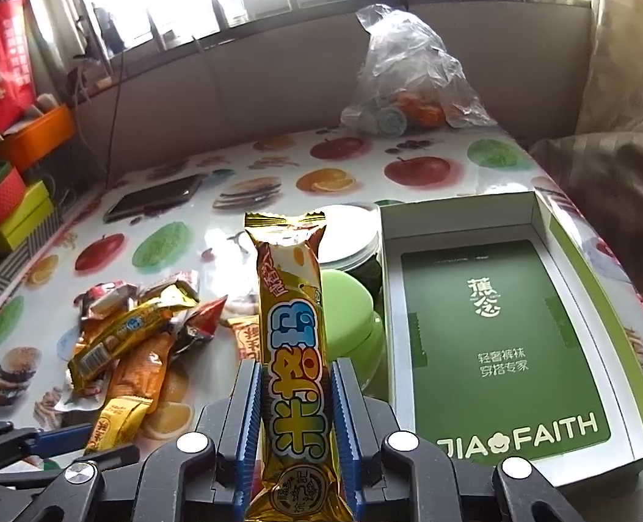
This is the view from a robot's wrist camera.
Q: the depth at the open green-lined box at pixel (513, 346)?
A: 8.7 in
Q: So is the tall gold snack bar at pixel (294, 364) further from the camera than 6 in, would you say?
A: No
Q: Checking: how far is point (540, 21) from my camera right now?
A: 19.9 in
Q: Tell me the distance from the camera to the green jar at pixel (355, 327).
A: 7.5 in
Q: What's the spatial distance between the tall gold snack bar at pixel (294, 364) and the green jar at pixel (355, 327)?
A: 3.2 in
Q: Depth reading at point (419, 238)?
A: 12.9 in
Q: Now find how far the open green-lined box at pixel (513, 346) is from point (443, 174).
A: 10.1 in
Q: Which object lies further away from the lens, point (443, 174) or point (165, 447)?
A: Point (443, 174)
